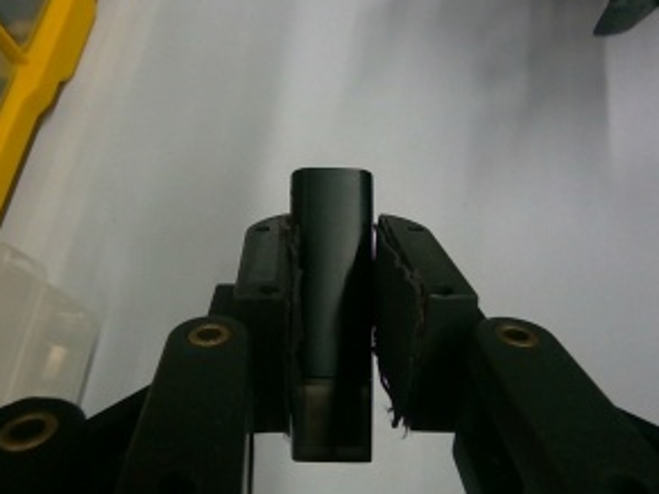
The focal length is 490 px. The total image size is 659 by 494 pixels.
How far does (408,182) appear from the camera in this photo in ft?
0.820

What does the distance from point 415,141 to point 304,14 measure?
10.5 centimetres

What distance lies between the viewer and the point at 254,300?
0.240ft

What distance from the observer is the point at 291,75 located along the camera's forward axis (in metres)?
0.272

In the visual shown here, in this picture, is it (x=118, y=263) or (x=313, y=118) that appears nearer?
(x=118, y=263)

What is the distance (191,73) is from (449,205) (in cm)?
16.0

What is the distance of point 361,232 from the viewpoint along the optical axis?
95 millimetres

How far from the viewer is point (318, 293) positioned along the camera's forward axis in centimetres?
9.1

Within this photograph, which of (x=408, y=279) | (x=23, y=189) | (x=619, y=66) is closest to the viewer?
(x=408, y=279)

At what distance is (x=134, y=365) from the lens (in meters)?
0.216

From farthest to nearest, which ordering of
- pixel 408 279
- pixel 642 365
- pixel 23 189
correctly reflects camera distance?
pixel 23 189 → pixel 642 365 → pixel 408 279

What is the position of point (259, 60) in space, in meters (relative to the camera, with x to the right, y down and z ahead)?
(-0.040, -0.106, 0.276)

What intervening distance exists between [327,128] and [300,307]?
0.186m

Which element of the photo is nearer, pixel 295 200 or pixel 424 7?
pixel 295 200

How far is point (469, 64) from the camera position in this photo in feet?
0.902

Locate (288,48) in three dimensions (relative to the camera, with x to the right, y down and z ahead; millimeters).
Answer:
(-24, -113, 279)

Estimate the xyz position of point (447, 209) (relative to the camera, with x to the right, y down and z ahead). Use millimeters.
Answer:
(57, -18, 245)

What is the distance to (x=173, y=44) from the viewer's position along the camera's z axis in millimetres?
280

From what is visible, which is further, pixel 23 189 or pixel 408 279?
pixel 23 189

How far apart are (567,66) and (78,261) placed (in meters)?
0.276

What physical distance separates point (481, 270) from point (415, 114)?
0.294 ft

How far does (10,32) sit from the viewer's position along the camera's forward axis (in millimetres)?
232

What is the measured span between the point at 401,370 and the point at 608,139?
23.3cm
